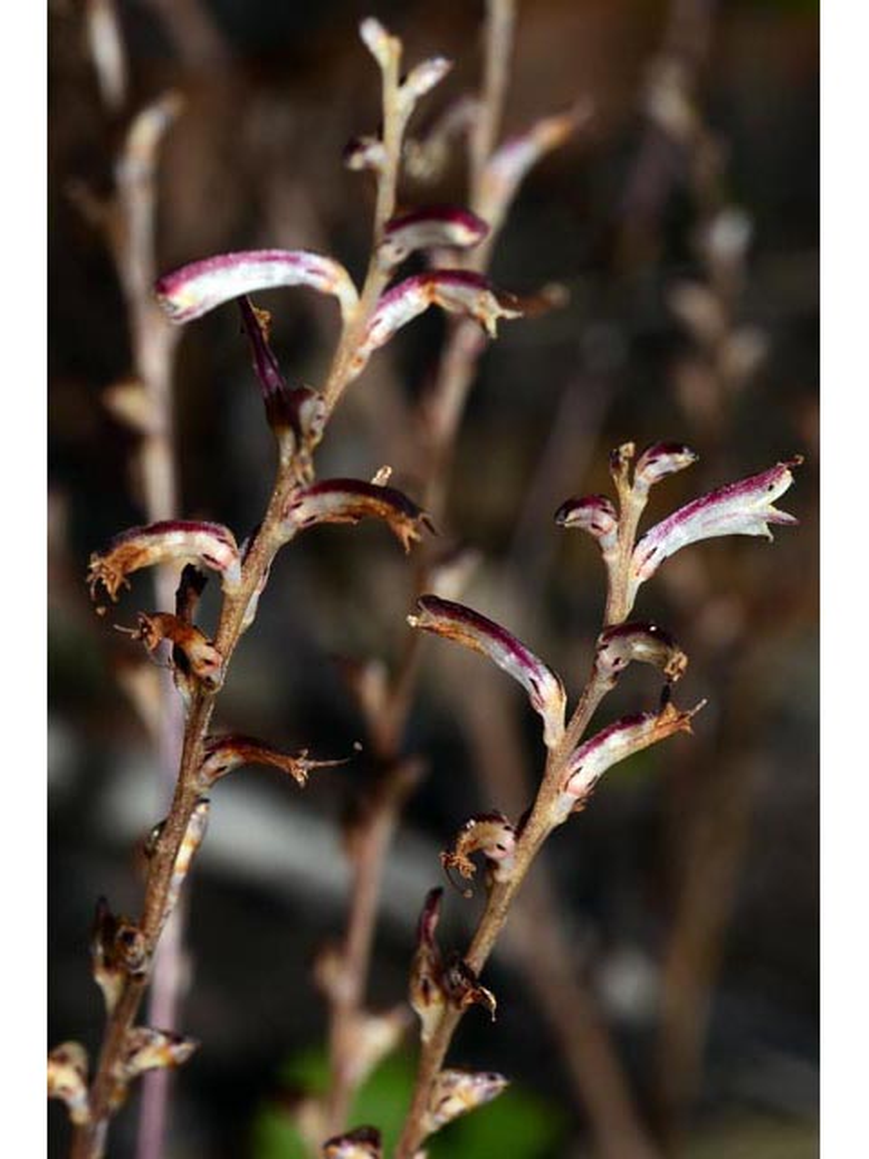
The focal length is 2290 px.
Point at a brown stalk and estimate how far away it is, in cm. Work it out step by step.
Location: (207, 698)
Edge pixels: (80, 1150), (397, 73)
Apparent size = √((397 − 80)² + (1150 − 73)²) = 1123 px
True size ≈ 6.0 cm
Depth = focal length × true size ÷ apparent size = 2290 × 6.0 ÷ 1123 = 12.2 cm
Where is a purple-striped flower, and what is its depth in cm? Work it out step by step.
Location: (250, 279)
Edge pixels: (156, 288), (346, 272)
Apparent size = √((346 − 156)² + (288 − 272)²) = 191 px
True size ≈ 1.0 cm
Depth = focal length × true size ÷ apparent size = 2290 × 1.0 ÷ 191 = 12.0 cm
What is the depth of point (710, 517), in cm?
12.7
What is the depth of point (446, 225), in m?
0.12
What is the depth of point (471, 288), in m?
0.12
